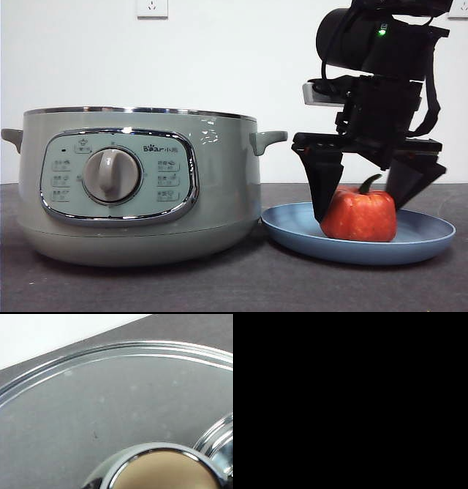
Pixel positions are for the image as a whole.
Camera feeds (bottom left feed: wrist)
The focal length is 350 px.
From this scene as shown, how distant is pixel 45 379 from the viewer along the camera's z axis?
19.5 centimetres

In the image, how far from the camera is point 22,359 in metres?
0.833

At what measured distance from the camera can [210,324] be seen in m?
0.747

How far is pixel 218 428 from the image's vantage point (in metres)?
0.360

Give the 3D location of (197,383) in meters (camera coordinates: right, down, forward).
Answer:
(0.139, -0.032, 0.589)

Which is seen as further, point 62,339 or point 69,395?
point 62,339

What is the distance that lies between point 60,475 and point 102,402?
0.500 ft

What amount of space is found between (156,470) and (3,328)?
0.730 meters

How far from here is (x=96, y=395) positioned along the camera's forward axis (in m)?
0.667

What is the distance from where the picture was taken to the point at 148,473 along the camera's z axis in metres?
0.109

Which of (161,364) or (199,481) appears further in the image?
(161,364)

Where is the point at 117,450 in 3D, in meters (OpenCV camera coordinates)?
(0.001, 0.081, 0.578)

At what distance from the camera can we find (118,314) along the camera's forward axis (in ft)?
2.653

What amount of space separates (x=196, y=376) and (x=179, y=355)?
0.410 meters

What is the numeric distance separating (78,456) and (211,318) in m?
0.419

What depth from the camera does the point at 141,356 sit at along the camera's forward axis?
20.3cm

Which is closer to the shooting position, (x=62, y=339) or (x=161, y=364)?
(x=161, y=364)
